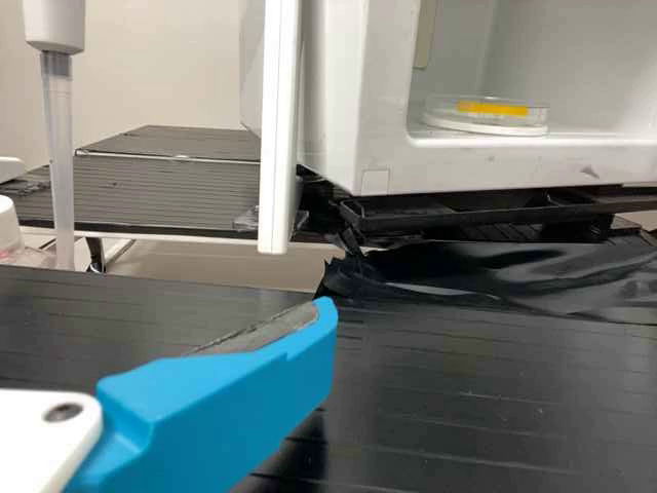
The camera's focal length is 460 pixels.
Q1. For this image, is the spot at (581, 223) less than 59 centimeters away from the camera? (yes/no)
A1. yes

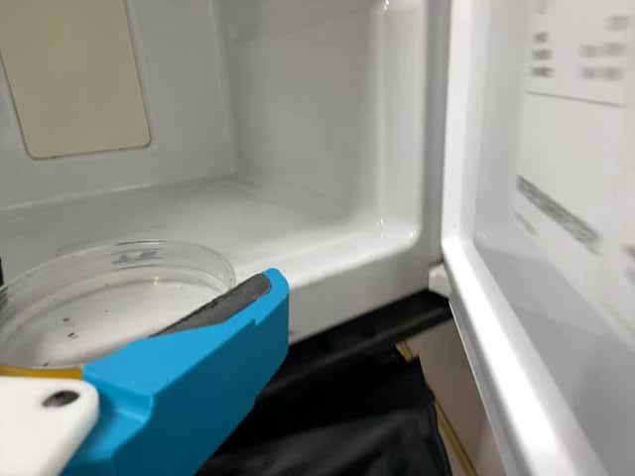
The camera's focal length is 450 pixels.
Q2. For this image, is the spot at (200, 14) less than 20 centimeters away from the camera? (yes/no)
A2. no

